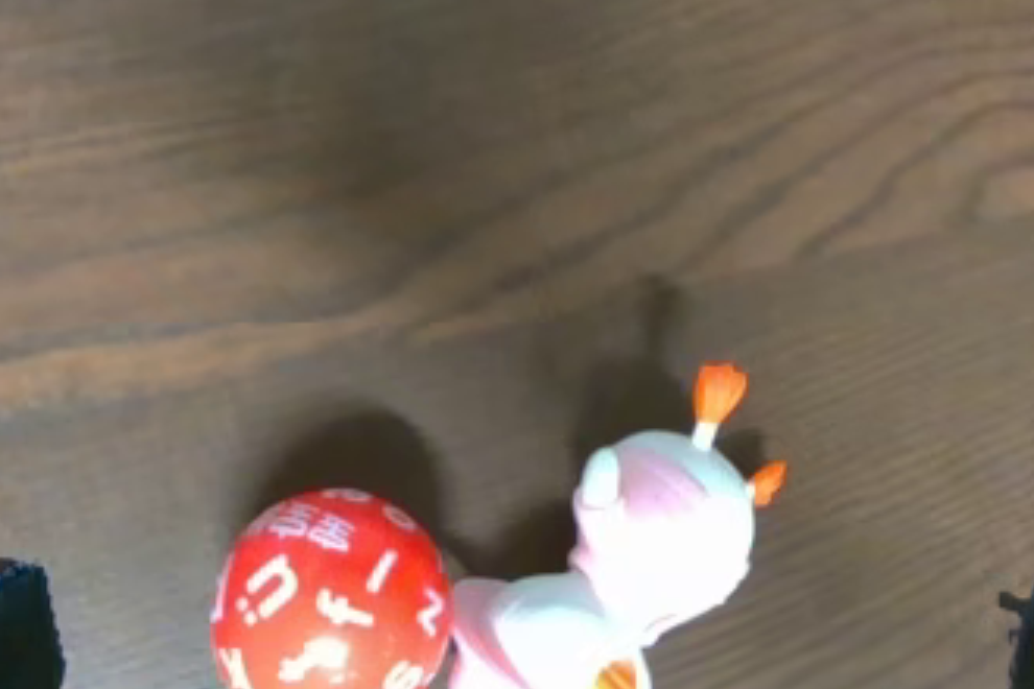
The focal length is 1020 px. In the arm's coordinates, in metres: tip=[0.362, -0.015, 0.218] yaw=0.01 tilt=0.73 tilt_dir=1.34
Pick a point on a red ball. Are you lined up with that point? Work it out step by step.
Red ball: at (330, 618)
Where the gripper would land if lowered straight down: (382, 600)
Offset right in the picture ≈ -0.013 m
Offset up in the picture ≈ -0.005 m
Picture right, in the arm's axes = (cos(yaw), sin(yaw)) = (cos(0.01), sin(0.01)) = (1.000, 0.010)
Picture up, in the arm's axes = (-sin(yaw), cos(yaw)) = (-0.010, 1.000)
Move = offset right × picture right + offset up × picture up = -0.013 × (1.000, 0.010) + (-0.005) × (-0.010, 1.000) = (-0.013, -0.005) m
Target = tip + move = (0.362, -0.015) + (-0.013, -0.005) = (0.349, -0.020) m
Length of the move = √((-0.013)² + (-0.005)²) = 0.014 m
Lined up (within 0.02 m)? 0.014 < 0.02, so yes
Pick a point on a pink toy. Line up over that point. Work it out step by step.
Pink toy: at (553, 631)
Where the gripper would land if lowered straight down: (382, 600)
Offset right in the picture ≈ 0.048 m
Offset up in the picture ≈ -0.008 m
Picture right, in the arm's axes = (cos(yaw), sin(yaw)) = (cos(0.01), sin(0.01)) = (1.000, 0.010)
Picture up, in the arm's axes = (-sin(yaw), cos(yaw)) = (-0.010, 1.000)
Move = offset right × picture right + offset up × picture up = 0.048 × (1.000, 0.010) + (-0.008) × (-0.010, 1.000) = (0.048, -0.008) m
Target = tip + move = (0.362, -0.015) + (0.048, -0.008) = (0.410, -0.023) m
Length of the move = √(0.048² + (-0.008)²) = 0.049 m
Already lined up (within 0.02 m)? 0.049 ≥ 0.02, so no
